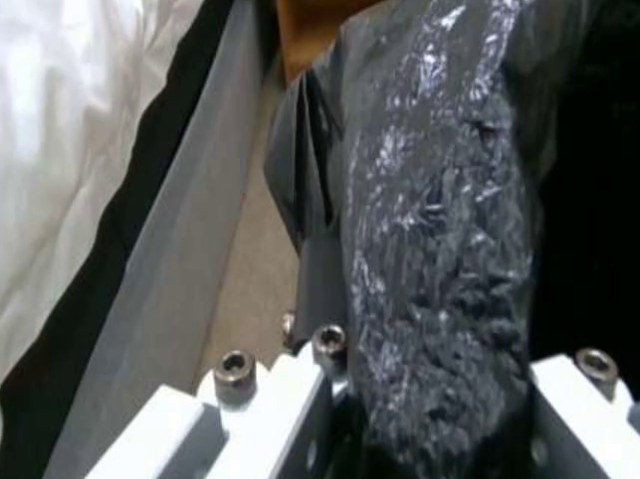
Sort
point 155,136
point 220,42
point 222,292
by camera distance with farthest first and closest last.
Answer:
point 220,42, point 222,292, point 155,136

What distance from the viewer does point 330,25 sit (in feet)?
4.28

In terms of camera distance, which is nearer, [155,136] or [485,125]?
[485,125]

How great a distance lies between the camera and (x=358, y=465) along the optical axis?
0.09 meters

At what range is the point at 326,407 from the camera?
9.1 centimetres

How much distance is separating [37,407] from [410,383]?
0.46 metres

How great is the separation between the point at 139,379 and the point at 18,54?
12.24 inches

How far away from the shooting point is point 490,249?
0.08 meters

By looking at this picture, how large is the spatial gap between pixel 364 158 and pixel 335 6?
1.38 metres

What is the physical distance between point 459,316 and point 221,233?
796 millimetres

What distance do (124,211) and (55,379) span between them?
19.0cm

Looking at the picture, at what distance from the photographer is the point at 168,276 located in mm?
644

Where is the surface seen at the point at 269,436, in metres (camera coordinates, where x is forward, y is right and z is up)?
(0.077, -0.008, -0.023)

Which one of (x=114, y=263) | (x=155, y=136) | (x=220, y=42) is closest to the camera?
(x=114, y=263)

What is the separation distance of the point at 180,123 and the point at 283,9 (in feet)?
1.58

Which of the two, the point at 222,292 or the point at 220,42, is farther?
the point at 220,42

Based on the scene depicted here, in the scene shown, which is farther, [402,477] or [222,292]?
[222,292]

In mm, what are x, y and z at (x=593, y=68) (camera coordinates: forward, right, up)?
(177, 103, 48)

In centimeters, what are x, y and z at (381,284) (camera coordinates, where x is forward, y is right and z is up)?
(8.8, 1.1, -0.6)

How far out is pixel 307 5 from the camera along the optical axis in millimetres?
1411

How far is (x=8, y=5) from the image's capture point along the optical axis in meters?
0.35

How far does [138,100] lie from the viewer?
54.3cm

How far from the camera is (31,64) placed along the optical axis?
35.5cm
